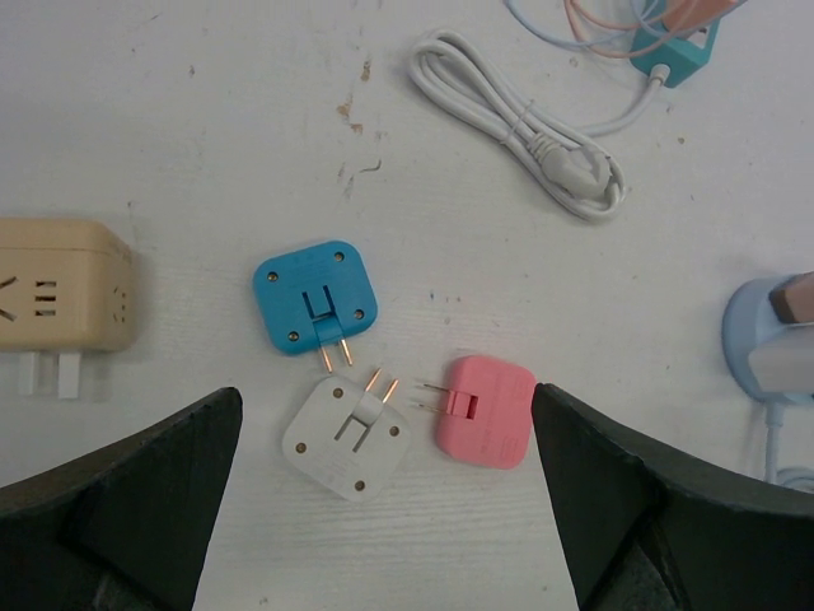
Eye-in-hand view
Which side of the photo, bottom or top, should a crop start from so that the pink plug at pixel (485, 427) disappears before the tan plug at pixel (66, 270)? Bottom
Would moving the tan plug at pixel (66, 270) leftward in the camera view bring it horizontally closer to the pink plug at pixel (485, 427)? No
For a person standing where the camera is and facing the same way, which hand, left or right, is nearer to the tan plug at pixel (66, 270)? Left
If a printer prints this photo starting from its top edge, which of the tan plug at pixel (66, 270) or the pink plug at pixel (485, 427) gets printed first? The tan plug
